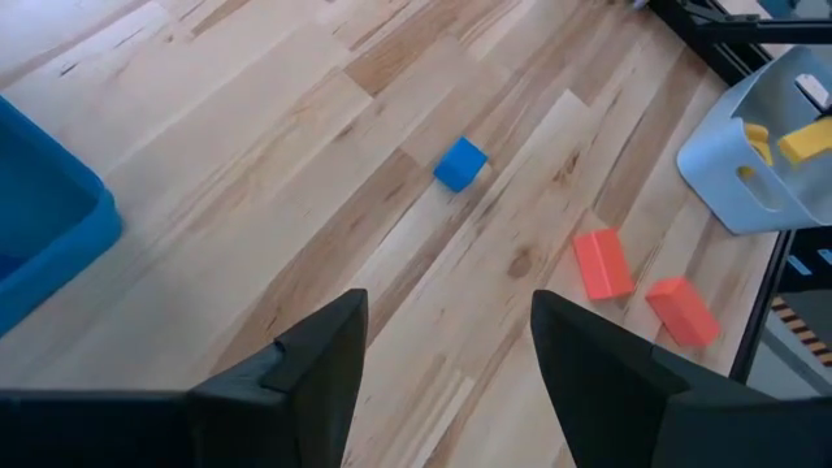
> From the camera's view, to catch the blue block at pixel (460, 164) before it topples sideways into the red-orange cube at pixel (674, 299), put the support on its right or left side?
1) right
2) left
1) right
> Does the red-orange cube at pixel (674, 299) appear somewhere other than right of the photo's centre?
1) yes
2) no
2) no
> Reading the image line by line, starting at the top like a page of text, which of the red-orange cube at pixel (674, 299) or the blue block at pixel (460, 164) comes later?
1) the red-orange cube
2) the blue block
1) the red-orange cube
